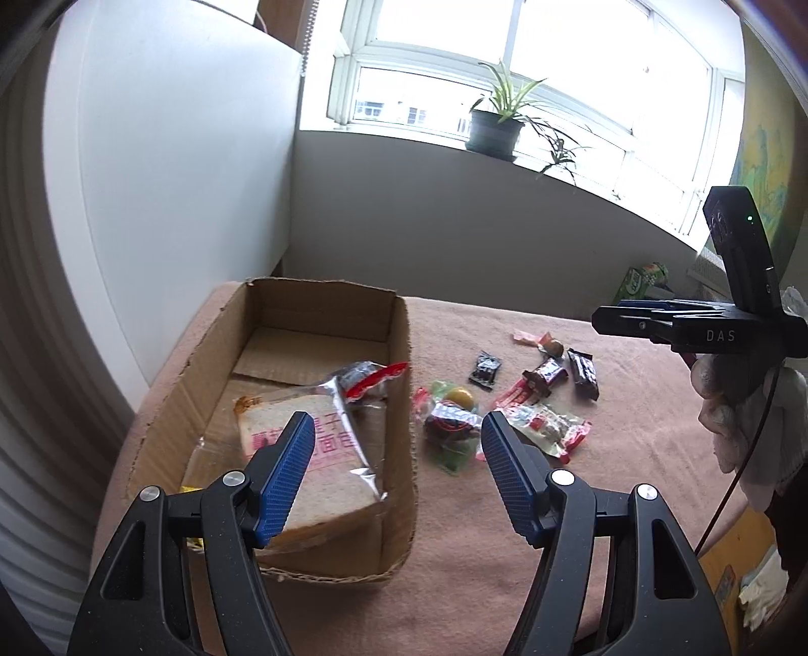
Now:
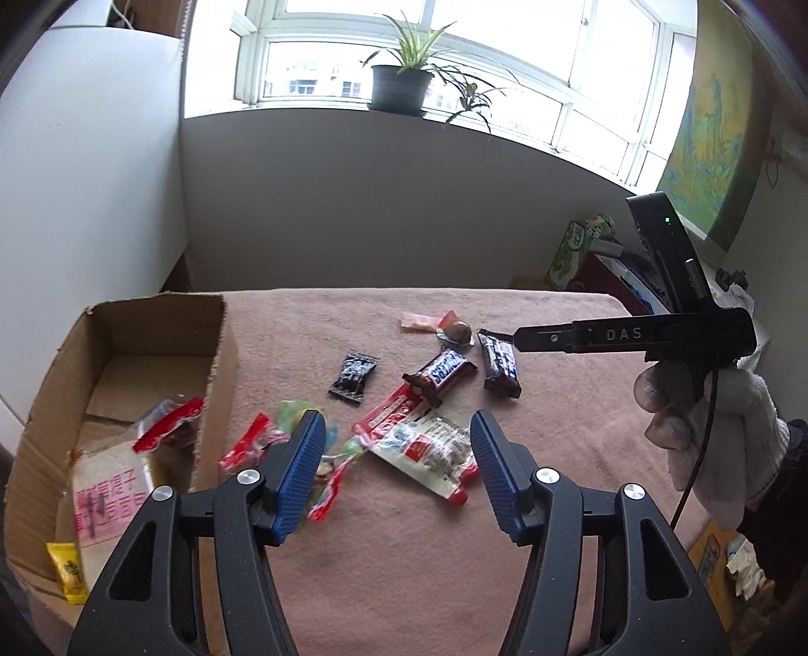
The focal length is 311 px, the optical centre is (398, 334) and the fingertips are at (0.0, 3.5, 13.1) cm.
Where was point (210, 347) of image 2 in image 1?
[370, 333]
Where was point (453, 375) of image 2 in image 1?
[555, 376]
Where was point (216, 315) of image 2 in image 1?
[388, 306]
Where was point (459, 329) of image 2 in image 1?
[556, 346]
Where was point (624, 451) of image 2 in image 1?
[669, 450]
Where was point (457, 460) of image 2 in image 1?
[561, 434]
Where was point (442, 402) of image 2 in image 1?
[550, 394]
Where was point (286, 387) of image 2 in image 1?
[435, 371]
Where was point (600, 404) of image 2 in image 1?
[651, 415]
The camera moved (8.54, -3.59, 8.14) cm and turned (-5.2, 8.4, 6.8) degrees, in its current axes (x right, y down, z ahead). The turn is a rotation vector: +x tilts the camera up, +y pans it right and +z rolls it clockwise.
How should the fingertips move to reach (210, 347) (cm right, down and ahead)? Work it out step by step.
Match in image 1: (370, 333)
Lens distortion: too large to triangulate
Depth by eye: about 23.8 cm
Right of the camera: about -16.5 cm
Down from the camera: about 1.1 cm
Offset = (right, down, depth) - fingertips = (-16.5, 1.1, 23.8) - (0.0, 3.5, 13.1) = (-16.5, -2.4, 10.7) cm
Between the fingers? no
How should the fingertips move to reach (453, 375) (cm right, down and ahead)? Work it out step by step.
Match in image 1: (555, 376)
Lens distortion: too large to triangulate
Depth by eye: about 26.2 cm
Right of the camera = (x - centre x) * depth / focal length = (453 - 398) * 26.2 / 311 = 4.6 cm
Down from the camera = (y - centre y) * depth / focal length = (375 - 334) * 26.2 / 311 = 3.5 cm
Offset = (right, down, depth) - fingertips = (4.6, 3.5, 26.2) - (0.0, 3.5, 13.1) = (4.6, 0.0, 13.1) cm
Between the fingers? no
